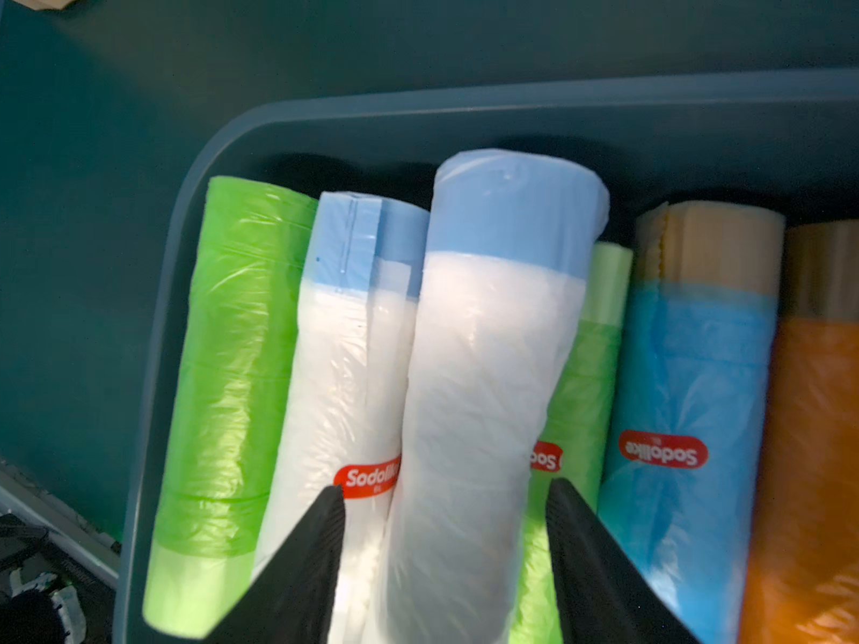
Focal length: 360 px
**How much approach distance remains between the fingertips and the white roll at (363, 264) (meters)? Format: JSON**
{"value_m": 0.045}

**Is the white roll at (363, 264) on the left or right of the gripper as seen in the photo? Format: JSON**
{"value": "left"}

